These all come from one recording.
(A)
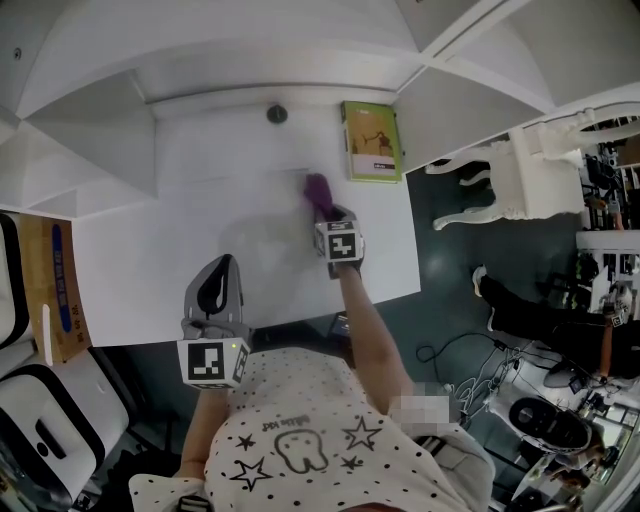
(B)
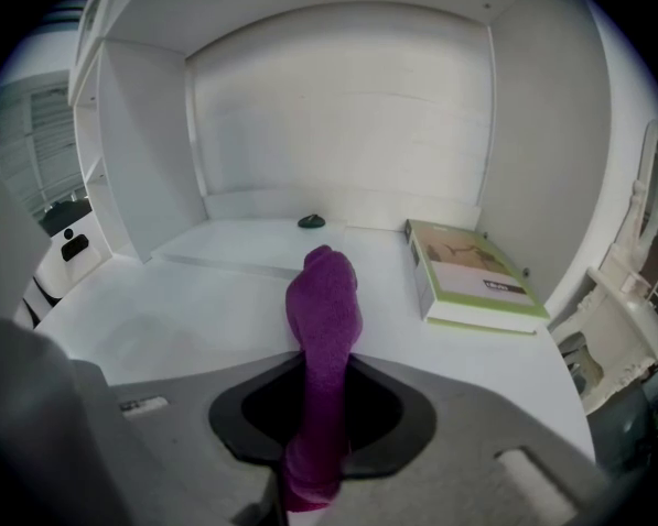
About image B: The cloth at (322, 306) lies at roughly 100mm from the camera.
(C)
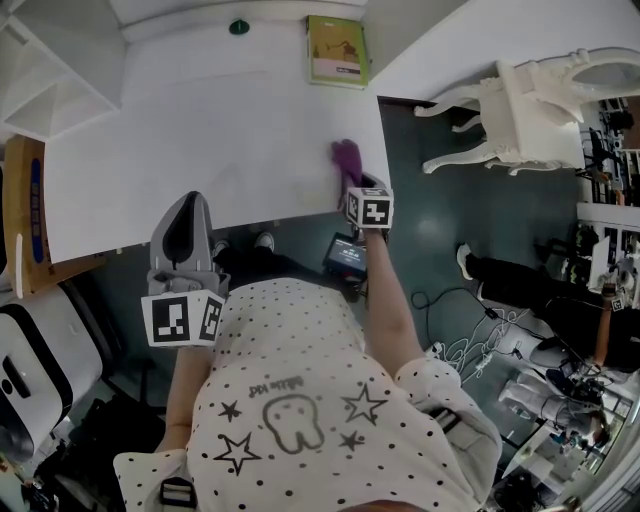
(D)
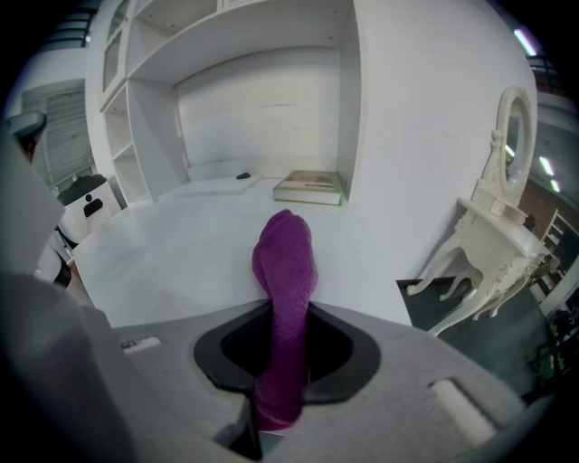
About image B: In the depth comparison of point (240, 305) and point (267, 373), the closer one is point (267, 373).
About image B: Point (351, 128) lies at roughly 271mm from the camera.
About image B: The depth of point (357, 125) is 267mm.
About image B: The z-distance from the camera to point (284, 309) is 164mm.
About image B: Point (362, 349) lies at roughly 127mm from the camera.
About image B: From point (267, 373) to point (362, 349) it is 84mm.
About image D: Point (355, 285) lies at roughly 138mm from the camera.
